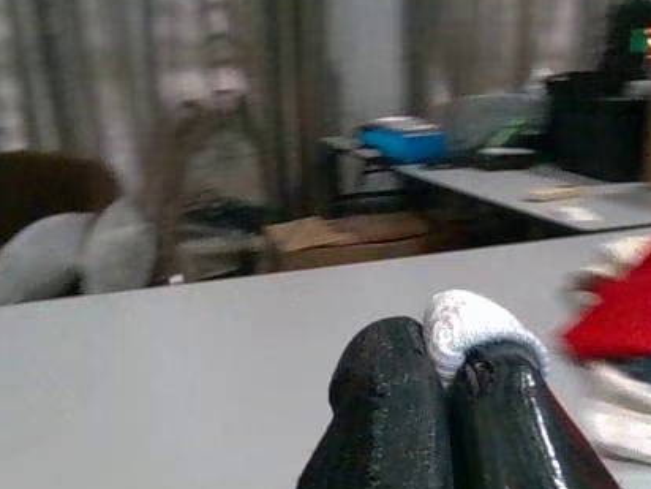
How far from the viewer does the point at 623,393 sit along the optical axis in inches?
16.92

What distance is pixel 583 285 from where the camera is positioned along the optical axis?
642 millimetres

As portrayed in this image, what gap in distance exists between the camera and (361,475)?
0.061 m

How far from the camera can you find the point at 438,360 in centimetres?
8.2

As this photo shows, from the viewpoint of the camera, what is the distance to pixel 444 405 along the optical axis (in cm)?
7.3

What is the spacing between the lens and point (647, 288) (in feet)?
1.663

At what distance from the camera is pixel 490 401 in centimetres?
7.1

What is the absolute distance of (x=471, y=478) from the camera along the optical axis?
0.064 metres
